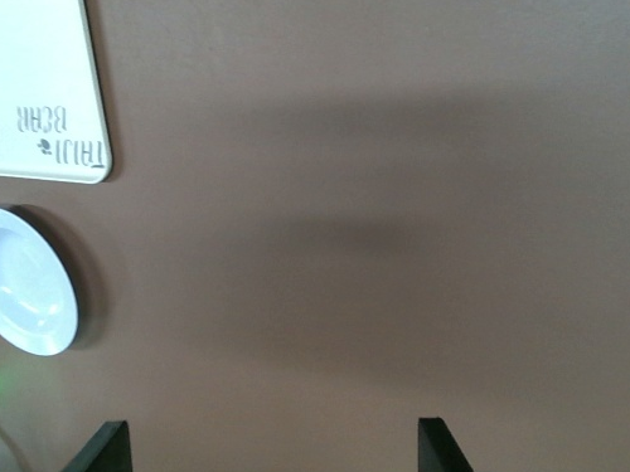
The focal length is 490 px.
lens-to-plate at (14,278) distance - 0.679 meters.
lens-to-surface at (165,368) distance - 0.636 meters.
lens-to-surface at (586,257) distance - 0.391 meters.
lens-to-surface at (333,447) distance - 0.567 meters.
